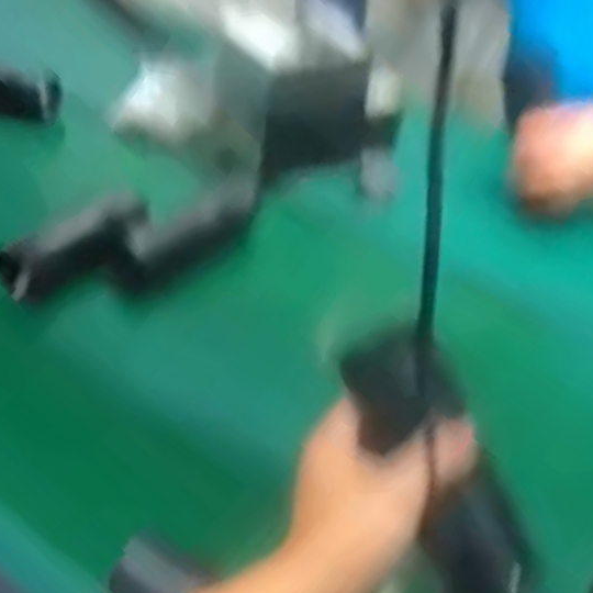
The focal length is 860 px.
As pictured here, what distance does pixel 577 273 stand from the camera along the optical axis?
1074mm

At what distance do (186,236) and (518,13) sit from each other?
58.2 cm

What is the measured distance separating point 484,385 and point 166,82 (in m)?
0.582

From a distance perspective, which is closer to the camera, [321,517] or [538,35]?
[321,517]

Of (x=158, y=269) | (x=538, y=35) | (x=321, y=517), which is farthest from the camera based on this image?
(x=538, y=35)

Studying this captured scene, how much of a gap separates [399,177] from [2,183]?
0.698m

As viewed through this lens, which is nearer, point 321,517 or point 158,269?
point 321,517

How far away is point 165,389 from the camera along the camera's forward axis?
92.1cm

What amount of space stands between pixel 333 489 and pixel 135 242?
0.493 meters

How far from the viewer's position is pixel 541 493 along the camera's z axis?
3.764ft

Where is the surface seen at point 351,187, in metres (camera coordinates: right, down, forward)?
(0.062, -0.125, 1.051)

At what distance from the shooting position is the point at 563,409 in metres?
1.125

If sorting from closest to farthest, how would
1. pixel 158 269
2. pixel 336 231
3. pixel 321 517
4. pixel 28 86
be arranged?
pixel 321 517 < pixel 158 269 < pixel 336 231 < pixel 28 86

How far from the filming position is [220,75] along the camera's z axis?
3.945 ft

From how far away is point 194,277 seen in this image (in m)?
0.915

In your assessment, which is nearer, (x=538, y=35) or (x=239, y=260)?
(x=239, y=260)

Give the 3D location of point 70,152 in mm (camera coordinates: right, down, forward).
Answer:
(-359, -228, 1370)

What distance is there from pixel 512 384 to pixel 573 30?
0.440 m

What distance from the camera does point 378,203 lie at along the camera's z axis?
1062mm

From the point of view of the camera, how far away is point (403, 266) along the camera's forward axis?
107.5 centimetres

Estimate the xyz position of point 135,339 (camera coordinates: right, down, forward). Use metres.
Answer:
(-0.169, 0.045, 0.890)

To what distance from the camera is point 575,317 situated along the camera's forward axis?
1094mm

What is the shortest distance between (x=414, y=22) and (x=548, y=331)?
0.425m
